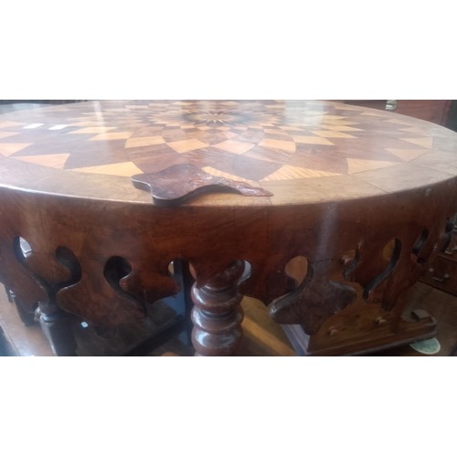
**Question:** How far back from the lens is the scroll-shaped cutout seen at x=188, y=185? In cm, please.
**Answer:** About 55.7 cm

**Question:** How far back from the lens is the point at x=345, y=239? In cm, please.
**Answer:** About 56.6 cm

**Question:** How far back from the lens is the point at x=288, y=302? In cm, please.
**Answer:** About 59.8 cm

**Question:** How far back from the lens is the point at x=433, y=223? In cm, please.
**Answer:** About 62.5 cm

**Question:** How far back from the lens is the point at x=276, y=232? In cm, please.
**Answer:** About 54.5 cm

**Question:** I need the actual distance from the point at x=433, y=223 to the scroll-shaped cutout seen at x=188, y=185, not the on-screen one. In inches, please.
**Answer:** About 14.7 in

